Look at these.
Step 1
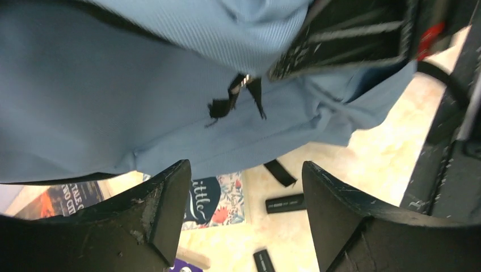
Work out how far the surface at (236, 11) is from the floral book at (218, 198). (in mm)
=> A straight line from the surface at (236, 11) to the floral book at (218, 198) would be 363mm long.
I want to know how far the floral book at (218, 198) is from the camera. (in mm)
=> The z-distance from the camera to the floral book at (218, 198) is 430mm.
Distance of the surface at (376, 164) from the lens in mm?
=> The scene depth at the surface at (376, 164) is 403mm.
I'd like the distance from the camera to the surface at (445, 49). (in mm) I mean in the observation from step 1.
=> The depth of the surface at (445, 49) is 125mm.
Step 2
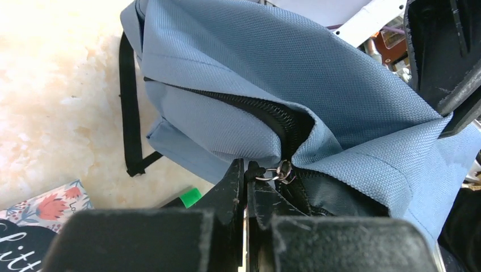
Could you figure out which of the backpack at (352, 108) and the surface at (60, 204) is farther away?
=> Of the backpack at (352, 108) and the surface at (60, 204), the more remote from the camera is the surface at (60, 204).
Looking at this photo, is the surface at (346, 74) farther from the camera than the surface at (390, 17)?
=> No.
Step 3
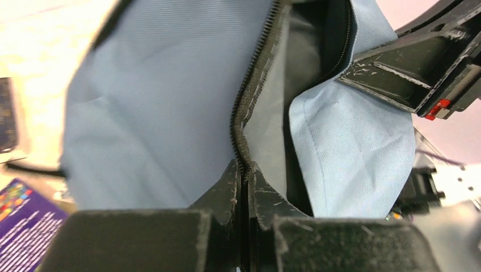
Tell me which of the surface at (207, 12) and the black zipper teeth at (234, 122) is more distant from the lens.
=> Of the surface at (207, 12) and the black zipper teeth at (234, 122), the camera is farther from the surface at (207, 12).
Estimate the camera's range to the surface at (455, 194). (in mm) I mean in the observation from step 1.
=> The camera sees the surface at (455, 194) at a depth of 357mm.
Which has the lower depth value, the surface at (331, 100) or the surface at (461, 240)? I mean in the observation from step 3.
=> Measured from the camera, the closer of the surface at (331, 100) and the surface at (461, 240) is the surface at (331, 100).
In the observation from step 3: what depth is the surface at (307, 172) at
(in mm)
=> As far as I can tell, the surface at (307, 172) is 191mm from the camera.
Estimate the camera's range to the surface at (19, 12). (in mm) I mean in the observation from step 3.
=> In camera coordinates, the surface at (19, 12) has a depth of 471mm.
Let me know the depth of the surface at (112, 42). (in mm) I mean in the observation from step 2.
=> Along the camera's viewing axis, the surface at (112, 42) is 427mm out.
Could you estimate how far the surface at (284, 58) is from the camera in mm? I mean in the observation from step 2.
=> The range from the camera to the surface at (284, 58) is 131mm.
